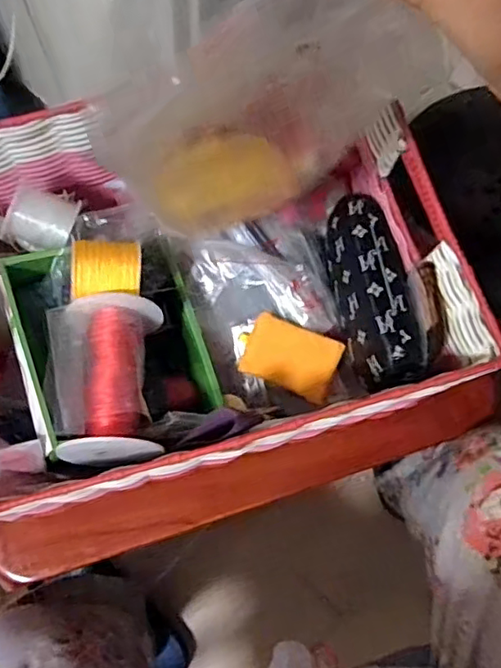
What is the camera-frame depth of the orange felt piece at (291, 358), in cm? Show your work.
Opposite edges: (245, 339), (335, 375)
True size across the view ≈ 7.2 cm
Size in the image = √((335 − 245)² + (375 − 339)²) = 97 px
Focal length ≈ 590 px
Depth = focal length × true size / size in the image = 590 × 7.2 / 97 = 43.8 cm
